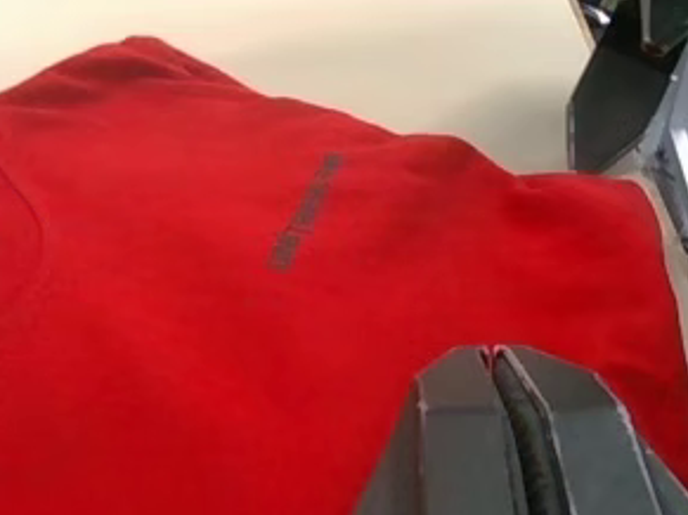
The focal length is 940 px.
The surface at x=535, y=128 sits 321 mm from the camera.
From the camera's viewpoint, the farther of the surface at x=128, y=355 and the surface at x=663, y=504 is the surface at x=128, y=355.
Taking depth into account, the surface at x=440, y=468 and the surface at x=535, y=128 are 266 mm apart.
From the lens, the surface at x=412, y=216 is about 233 mm away.
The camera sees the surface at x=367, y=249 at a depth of 217 mm.
